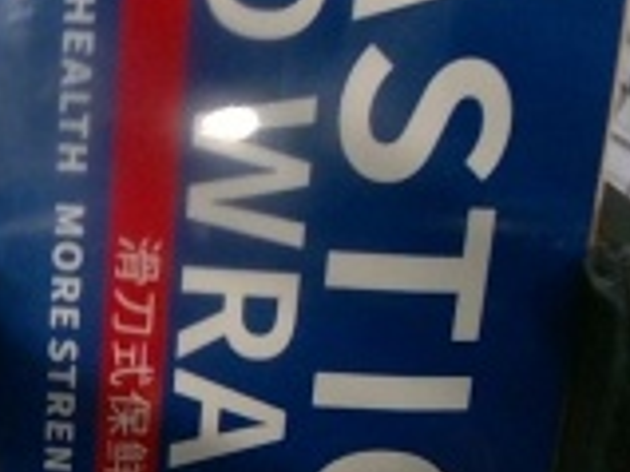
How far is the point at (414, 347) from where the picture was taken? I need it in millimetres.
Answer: About 68 millimetres.
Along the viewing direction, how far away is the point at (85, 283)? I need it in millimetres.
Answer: About 61 millimetres.
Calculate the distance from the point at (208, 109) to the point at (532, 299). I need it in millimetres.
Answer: About 29 millimetres.
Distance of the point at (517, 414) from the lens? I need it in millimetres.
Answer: About 71 millimetres.
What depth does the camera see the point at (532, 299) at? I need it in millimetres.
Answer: About 69 millimetres.
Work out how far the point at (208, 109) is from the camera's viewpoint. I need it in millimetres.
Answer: About 60 millimetres.
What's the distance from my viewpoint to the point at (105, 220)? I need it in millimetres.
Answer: About 60 millimetres.
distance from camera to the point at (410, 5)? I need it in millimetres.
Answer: About 62 millimetres.
